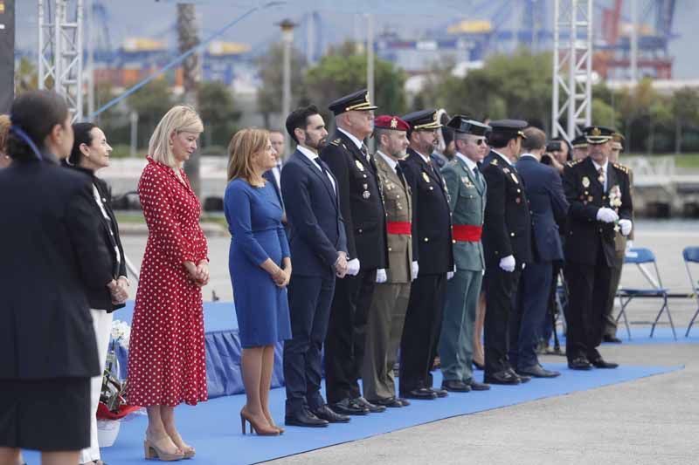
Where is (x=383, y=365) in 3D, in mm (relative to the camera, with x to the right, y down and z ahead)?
(224, 889, 17405)

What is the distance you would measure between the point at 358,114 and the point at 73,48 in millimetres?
14970

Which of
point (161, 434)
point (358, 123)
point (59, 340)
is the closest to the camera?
point (59, 340)

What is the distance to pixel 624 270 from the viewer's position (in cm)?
4125

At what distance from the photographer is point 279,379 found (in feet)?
63.1

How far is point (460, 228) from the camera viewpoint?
742 inches

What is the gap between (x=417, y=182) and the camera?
17.9m

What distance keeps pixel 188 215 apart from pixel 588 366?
8.32 m

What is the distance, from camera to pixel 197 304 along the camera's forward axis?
13691 mm

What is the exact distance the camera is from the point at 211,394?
17924mm

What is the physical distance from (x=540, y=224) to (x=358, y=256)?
453cm

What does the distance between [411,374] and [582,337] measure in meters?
3.59

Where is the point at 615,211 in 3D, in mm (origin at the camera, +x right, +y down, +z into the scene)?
(2201, -173, 21661)

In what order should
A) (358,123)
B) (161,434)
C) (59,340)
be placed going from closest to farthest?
(59,340), (161,434), (358,123)

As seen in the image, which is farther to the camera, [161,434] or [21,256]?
[161,434]

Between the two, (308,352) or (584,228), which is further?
(584,228)

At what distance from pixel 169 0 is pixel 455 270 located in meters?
6.28

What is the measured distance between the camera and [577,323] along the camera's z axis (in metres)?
21.3

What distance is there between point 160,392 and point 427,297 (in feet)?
16.4

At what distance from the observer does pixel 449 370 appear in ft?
62.3

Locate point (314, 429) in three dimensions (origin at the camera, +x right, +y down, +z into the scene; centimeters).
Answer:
(-21, 116, 1544)

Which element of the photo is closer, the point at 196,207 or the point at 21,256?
the point at 21,256

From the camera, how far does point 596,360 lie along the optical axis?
2151 cm
